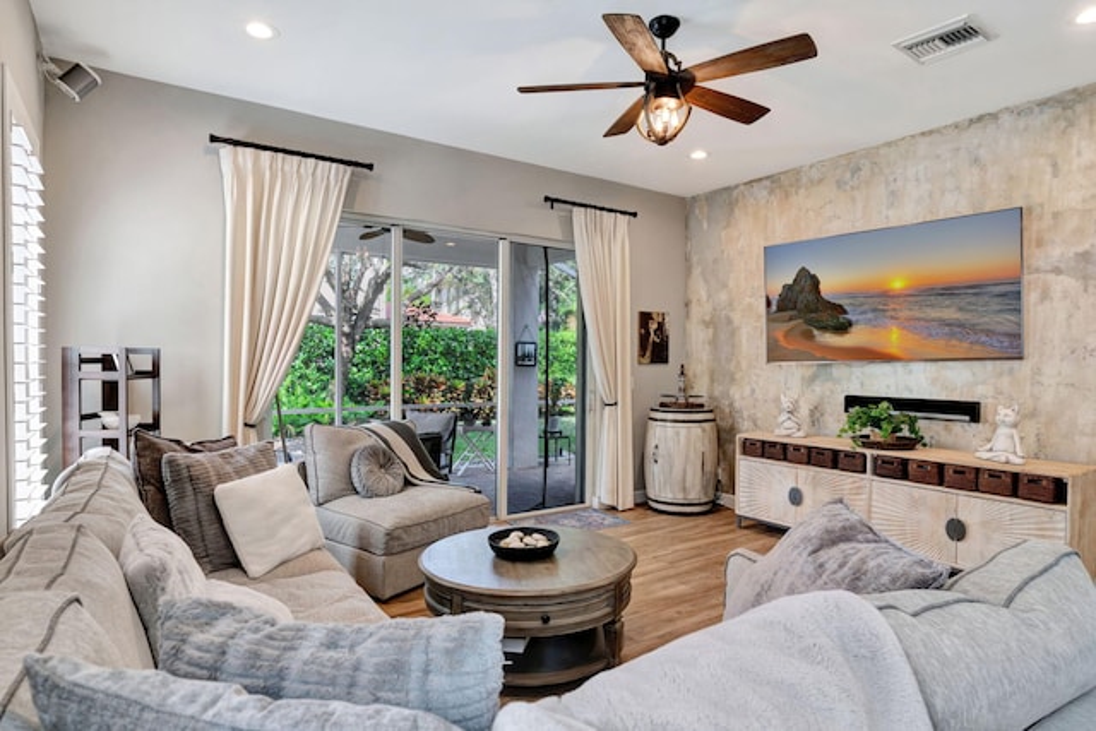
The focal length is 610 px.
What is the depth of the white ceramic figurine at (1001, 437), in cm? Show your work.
Edge pixels: (1000, 405), (1000, 463)
True size ≈ 33.5 cm
Apparent size = 463 - 405 = 58 px
Distance from the camera = focal length * true size / apparent size = 610 * 33.5 / 58 = 352.3 cm
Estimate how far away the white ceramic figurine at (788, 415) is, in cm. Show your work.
Edge pixels: (790, 393), (790, 437)
True size ≈ 34.1 cm
Apparent size = 437 - 393 = 44 px
Distance from the camera = focal length * true size / apparent size = 610 * 34.1 / 44 = 472.8 cm
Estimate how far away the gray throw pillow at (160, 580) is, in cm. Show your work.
Edge pixels: (139, 514), (156, 656)
True size ≈ 31.2 cm
Apparent size = sqrt((156 - 139)^2 + (656 - 514)^2) = 143 px
Distance from the camera = focal length * true size / apparent size = 610 * 31.2 / 143 = 133.1 cm
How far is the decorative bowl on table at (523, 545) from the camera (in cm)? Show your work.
Edge pixels: (487, 541), (559, 541)
True size ≈ 30.6 cm
Apparent size = 559 - 487 = 72 px
Distance from the camera = focal length * true size / apparent size = 610 * 30.6 / 72 = 259.2 cm
